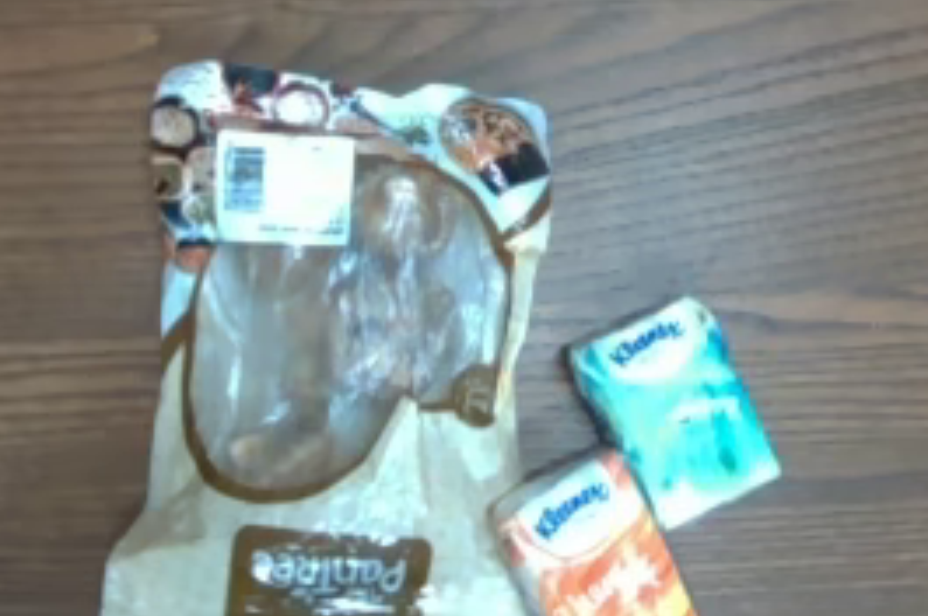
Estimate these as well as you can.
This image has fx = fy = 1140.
required jaw opening for the white barcode sticker at (281, 169): 47 mm.
the white barcode sticker at (281, 169) distance from viewpoint: 410 mm.
